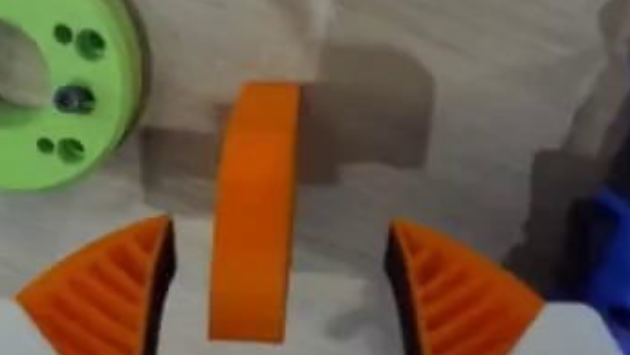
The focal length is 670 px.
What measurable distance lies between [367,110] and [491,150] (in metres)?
0.046

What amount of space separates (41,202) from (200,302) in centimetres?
7.6

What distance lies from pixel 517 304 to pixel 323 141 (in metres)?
0.110

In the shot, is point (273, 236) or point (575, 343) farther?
point (273, 236)

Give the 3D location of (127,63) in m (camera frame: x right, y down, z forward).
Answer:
(-0.059, -0.036, 0.208)

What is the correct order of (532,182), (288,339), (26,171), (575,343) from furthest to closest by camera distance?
(288,339) → (532,182) → (26,171) → (575,343)

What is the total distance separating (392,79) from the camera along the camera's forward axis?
0.229 metres

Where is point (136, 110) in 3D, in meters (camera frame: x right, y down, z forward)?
(-0.062, -0.023, 0.227)

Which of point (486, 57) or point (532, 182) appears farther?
point (532, 182)

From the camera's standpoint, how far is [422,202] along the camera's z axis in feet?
0.823

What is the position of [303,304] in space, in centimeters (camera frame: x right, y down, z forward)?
(-0.5, 5.2, 27.3)

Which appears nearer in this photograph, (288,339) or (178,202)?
(178,202)

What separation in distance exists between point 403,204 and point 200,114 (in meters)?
0.082

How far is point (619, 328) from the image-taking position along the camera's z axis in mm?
229

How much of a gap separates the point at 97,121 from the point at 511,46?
13.7 centimetres

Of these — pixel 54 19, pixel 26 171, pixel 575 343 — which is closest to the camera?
pixel 575 343

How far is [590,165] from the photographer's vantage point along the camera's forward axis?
0.244 m

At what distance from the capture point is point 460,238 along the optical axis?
258mm

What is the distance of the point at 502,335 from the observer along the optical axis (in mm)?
137

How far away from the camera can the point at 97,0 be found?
0.199 meters

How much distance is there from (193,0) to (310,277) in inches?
4.56

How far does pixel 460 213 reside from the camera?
253 mm

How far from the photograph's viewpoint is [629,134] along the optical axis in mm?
218
